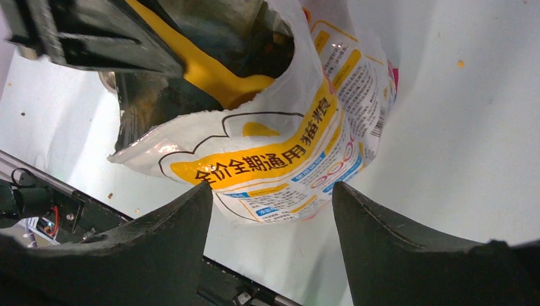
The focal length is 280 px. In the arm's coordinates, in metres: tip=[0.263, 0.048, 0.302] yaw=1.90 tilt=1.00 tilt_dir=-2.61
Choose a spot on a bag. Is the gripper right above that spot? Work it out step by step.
Bag: at (272, 149)
Spot straight below the gripper: (302, 183)
Offset right in the picture ≈ -0.009 m
Offset up in the picture ≈ 0.023 m
Picture right, in the arm's axes = (cos(yaw), sin(yaw)) = (cos(1.90), sin(1.90)) = (-0.323, 0.946)
Picture up, in the arm's axes = (-sin(yaw), cos(yaw)) = (-0.946, -0.323)
Move = offset right · picture right + offset up · picture up = -0.009 · (-0.323, 0.946) + 0.023 · (-0.946, -0.323) = (-0.019, -0.016) m
New position = tip + move = (0.263, 0.048) + (-0.019, -0.016) = (0.244, 0.032) m
Length of the move = √((-0.019)² + (-0.016)²) = 0.025 m
Lined up (within 0.02 m)? 0.025 ≥ 0.02, so no
